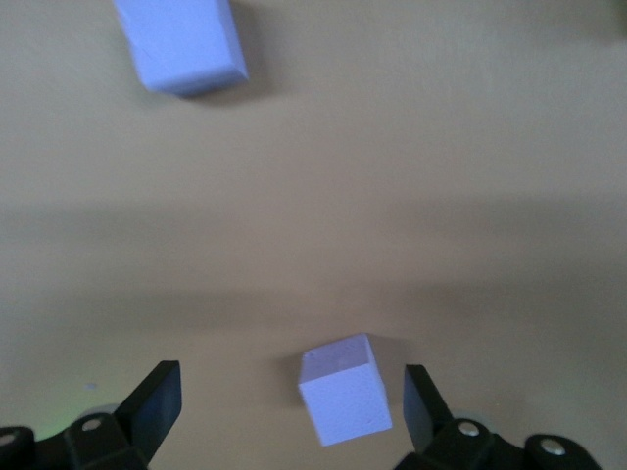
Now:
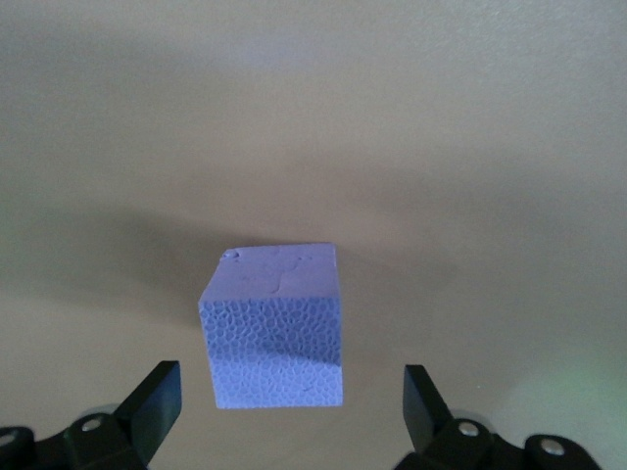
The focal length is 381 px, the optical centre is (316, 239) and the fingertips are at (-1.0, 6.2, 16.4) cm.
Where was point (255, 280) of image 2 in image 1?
[324, 366]
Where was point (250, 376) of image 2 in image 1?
[335, 421]
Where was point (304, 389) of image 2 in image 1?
[367, 422]
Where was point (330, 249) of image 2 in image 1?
[363, 336]
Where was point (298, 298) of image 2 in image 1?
[351, 371]
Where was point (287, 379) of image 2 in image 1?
[356, 418]
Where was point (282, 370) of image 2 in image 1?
[352, 413]
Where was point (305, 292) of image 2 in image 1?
[352, 365]
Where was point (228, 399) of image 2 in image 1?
[328, 439]
